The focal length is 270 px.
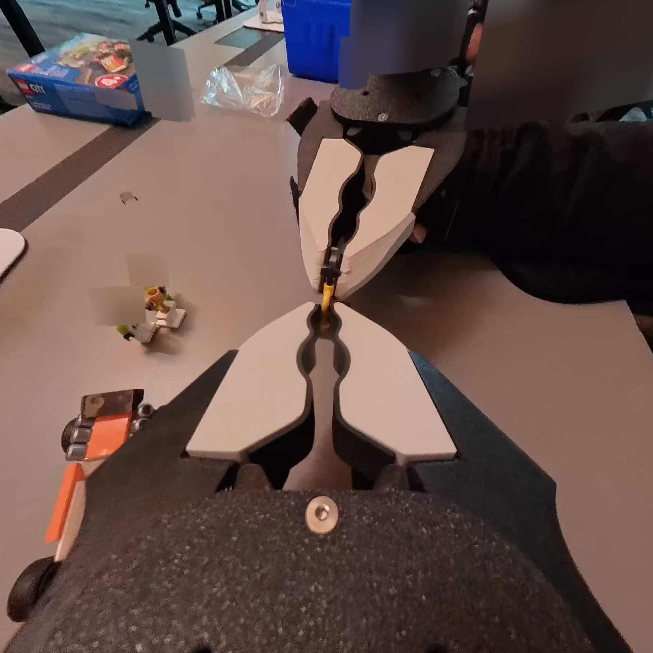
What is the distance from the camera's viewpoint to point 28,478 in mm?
151

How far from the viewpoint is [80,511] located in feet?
0.441

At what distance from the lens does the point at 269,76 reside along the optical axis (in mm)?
438

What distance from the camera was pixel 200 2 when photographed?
3.529 m

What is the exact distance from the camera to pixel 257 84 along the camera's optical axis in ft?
1.404

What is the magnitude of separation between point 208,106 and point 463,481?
56.7 centimetres

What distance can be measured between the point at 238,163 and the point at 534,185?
319 mm

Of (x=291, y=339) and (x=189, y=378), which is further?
(x=189, y=378)

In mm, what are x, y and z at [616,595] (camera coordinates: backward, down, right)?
(-142, 139, 150)

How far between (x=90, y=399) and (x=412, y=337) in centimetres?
21.1

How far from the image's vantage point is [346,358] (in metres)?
0.093

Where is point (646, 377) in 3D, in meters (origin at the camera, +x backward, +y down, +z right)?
(-0.214, 0.040, 0.251)

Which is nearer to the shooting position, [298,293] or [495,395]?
[495,395]

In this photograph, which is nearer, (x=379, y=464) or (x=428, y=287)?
(x=379, y=464)

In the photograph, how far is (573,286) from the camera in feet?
0.800

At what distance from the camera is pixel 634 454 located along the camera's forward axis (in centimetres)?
18.1

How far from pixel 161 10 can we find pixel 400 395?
11.620ft

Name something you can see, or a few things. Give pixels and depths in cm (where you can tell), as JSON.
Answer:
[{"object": "clear plastic bag", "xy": [244, 90]}, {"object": "blue box", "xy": [78, 81]}, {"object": "grey table", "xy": [219, 219], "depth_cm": 28.3}]
